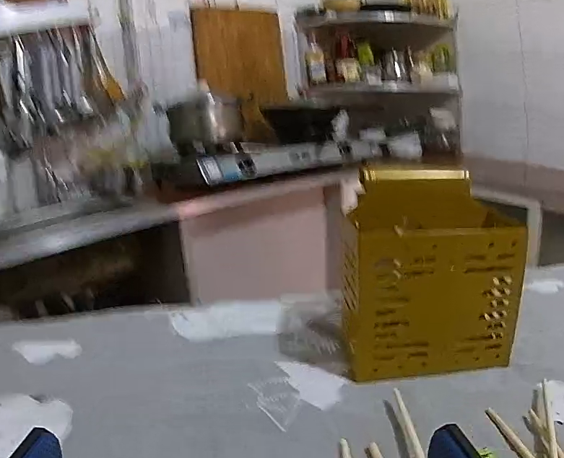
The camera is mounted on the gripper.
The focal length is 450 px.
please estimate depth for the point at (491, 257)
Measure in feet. 1.1 ft
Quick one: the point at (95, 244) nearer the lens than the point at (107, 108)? yes
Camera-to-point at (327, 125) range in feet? 5.3 ft
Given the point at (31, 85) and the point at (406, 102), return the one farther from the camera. the point at (406, 102)
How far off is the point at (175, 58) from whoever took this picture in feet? 5.3 ft
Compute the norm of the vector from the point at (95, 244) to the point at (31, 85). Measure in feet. 2.2 ft
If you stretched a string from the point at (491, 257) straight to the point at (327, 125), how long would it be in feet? 4.4 ft
